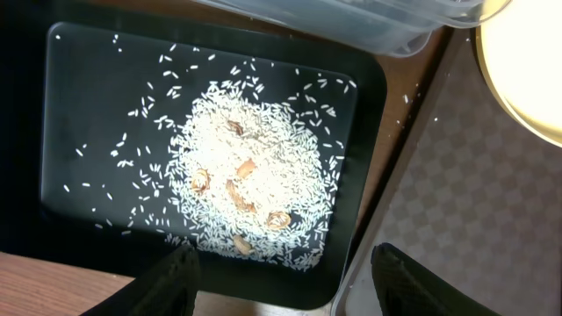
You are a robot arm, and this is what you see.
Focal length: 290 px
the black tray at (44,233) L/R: left
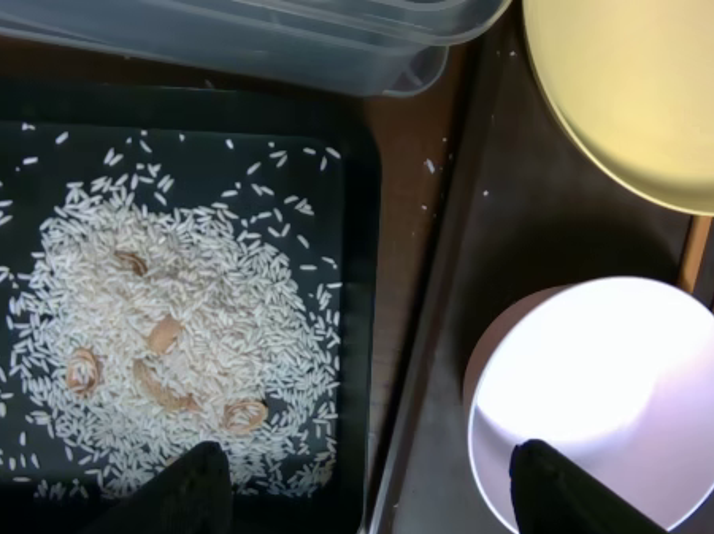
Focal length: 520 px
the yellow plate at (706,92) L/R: right
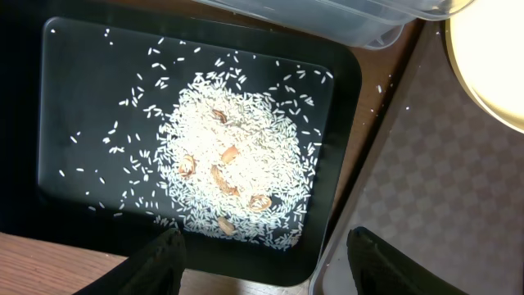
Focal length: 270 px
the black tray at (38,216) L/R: left
